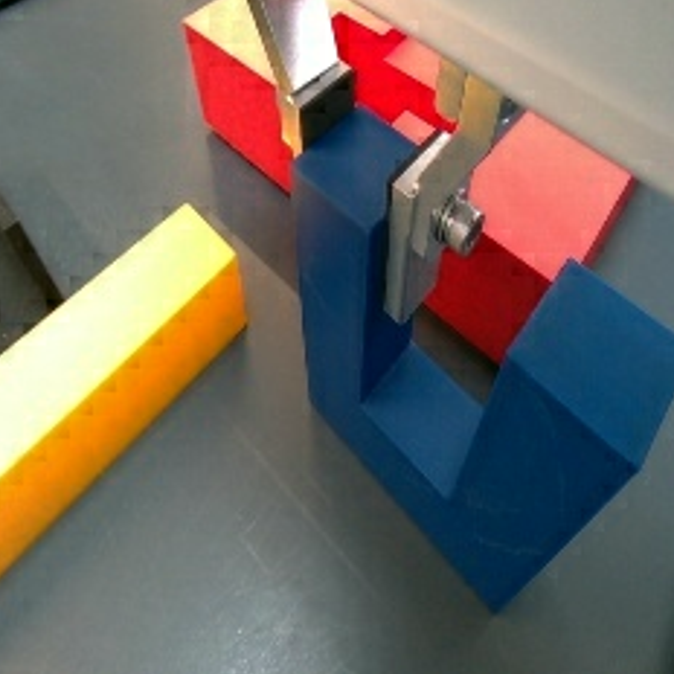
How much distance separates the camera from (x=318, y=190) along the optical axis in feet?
0.428

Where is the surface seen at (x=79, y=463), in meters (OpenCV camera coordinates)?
(-0.103, 0.038, 0.180)

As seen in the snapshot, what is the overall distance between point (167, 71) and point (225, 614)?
28.8 cm

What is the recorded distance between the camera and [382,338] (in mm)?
167

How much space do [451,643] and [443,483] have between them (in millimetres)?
43

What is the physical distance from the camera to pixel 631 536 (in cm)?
17.8

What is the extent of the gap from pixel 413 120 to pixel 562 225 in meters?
0.075

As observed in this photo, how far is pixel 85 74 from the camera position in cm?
33.1

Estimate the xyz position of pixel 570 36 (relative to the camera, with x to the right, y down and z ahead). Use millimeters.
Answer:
(31, -30, 61)

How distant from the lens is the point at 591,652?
0.523 feet

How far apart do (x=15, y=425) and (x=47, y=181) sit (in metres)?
0.162

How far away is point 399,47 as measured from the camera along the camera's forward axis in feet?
0.840

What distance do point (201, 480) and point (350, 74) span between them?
0.435 feet

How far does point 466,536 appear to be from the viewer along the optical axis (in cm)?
15.8

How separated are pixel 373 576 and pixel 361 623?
0.044ft

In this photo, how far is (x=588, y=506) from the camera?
10.4 centimetres

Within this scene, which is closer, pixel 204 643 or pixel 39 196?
pixel 204 643

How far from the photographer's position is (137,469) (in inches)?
7.60

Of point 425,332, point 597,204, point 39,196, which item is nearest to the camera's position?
point 597,204

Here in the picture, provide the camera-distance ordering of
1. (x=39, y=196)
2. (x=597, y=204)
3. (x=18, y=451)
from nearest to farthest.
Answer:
(x=18, y=451)
(x=597, y=204)
(x=39, y=196)

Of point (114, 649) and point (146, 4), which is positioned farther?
point (146, 4)

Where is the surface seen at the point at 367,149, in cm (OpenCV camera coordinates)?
(0.9, -4.2, 13.7)

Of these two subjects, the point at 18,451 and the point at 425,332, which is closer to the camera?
the point at 18,451
